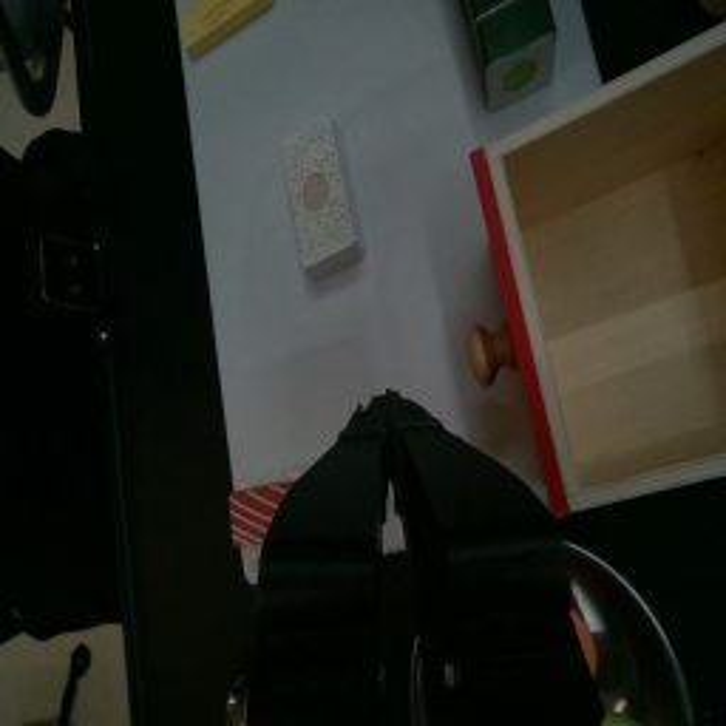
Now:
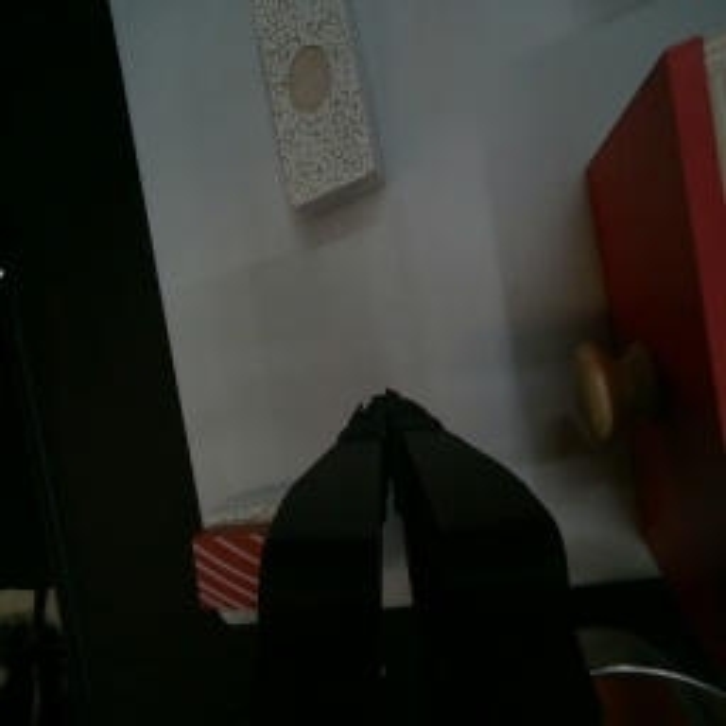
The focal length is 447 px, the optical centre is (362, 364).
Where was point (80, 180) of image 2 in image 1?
[165, 266]
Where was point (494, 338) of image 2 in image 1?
[436, 346]
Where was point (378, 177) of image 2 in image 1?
[359, 247]
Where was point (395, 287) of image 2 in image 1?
[371, 318]
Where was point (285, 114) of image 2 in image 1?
[300, 213]
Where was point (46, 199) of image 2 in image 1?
[141, 280]
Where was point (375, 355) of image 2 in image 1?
[359, 365]
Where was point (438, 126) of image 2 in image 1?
[397, 216]
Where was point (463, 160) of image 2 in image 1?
[413, 235]
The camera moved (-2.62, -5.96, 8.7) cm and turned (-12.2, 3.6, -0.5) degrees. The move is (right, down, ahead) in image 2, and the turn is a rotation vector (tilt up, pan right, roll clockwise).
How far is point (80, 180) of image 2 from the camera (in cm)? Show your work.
Same point in image 1: (165, 266)
Lens distortion: small, but non-square pixels can throw off triangulation
Depth by eye ≈ 24.1 cm
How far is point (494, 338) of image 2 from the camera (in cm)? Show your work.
Same point in image 1: (436, 346)
Lens distortion: small
Corrected for the turn = (436, 346) rotated by (12.2, -3.6, 0.5) degrees = (410, 249)
Parallax in y = 249 − 338 = -89 px
Pixels from centre = 249 − 364 = -115 px
Depth = (focal length × move down − pixels from centre × move ahead) ÷ parallax = (447 × (-5.96) − (-115) × 8.7) ÷ (-89) = (-2664.12 − (-1000.5)) ÷ (-89) = -1663.62 ÷ (-89) = 18.7 cm
